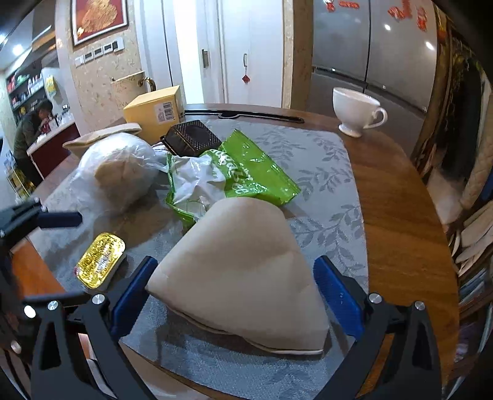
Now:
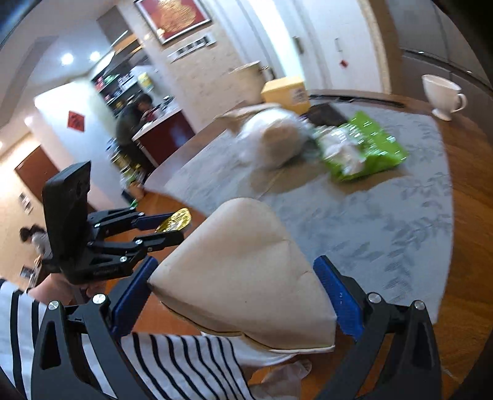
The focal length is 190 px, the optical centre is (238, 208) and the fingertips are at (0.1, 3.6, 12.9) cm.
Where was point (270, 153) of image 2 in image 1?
[108, 196]
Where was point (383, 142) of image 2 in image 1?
[265, 172]
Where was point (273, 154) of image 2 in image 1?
[111, 198]
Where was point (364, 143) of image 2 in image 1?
[237, 175]
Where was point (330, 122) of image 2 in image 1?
[196, 146]
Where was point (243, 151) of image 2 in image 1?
[80, 193]
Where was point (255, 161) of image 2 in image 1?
[94, 206]
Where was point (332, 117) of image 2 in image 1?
[200, 139]
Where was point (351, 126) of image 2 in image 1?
[219, 152]
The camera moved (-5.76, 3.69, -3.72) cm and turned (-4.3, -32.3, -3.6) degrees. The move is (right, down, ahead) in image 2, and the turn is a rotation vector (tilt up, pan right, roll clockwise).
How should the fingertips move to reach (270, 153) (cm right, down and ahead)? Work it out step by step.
In image 1: (108, 196)
Lens distortion: too large to triangulate
Depth by eye ≈ 20.0 cm
Right of the camera ≈ 3.5 cm
Down from the camera ≈ -6.1 cm
Offset = (right, down, depth) - fingertips = (3.5, -6.1, 20.0) - (0.1, 3.6, 12.9) = (3.4, -9.7, 7.1) cm
If I closed now, would that point be between the fingertips? no
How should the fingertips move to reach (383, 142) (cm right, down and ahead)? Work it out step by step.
In image 1: (265, 172)
Lens distortion: too large to triangulate
Depth by eye ≈ 15.6 cm
Right of the camera ≈ 16.2 cm
Down from the camera ≈ -7.4 cm
Offset = (right, down, depth) - fingertips = (16.2, -7.4, 15.6) - (0.1, 3.6, 12.9) = (16.1, -11.0, 2.7) cm
If I closed now, would that point be between the fingertips? no
